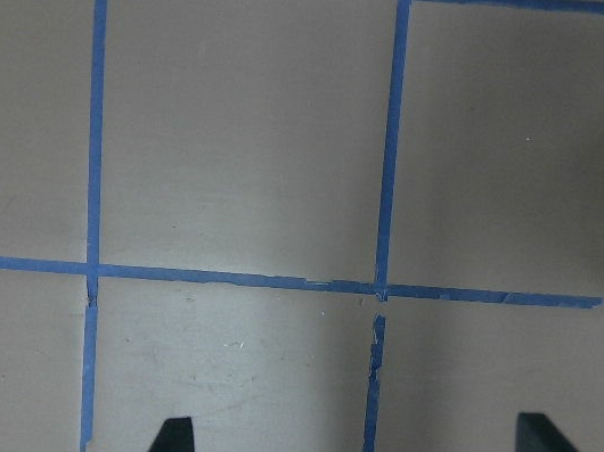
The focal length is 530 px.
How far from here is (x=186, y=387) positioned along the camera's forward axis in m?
0.45

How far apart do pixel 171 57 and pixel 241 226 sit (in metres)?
0.15

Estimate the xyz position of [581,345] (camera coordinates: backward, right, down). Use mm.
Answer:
(-437, 235, 100)

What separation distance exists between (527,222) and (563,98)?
104 millimetres

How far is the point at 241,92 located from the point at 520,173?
23.6 cm

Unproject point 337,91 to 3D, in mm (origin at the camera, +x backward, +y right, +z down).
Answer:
(-428, 29, -108)

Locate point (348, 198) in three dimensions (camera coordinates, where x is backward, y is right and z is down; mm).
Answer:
(-433, 38, -22)

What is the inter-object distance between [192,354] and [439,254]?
0.22 m

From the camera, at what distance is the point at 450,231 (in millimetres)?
433

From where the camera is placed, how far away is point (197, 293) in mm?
440

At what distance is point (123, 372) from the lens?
17.54 inches

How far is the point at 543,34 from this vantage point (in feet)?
1.39

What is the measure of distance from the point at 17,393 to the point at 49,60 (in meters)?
0.28

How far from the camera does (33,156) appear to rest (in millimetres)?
435

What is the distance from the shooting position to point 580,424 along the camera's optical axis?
442 mm

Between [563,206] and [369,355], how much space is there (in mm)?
201

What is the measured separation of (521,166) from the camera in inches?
16.89

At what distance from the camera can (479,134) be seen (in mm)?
428
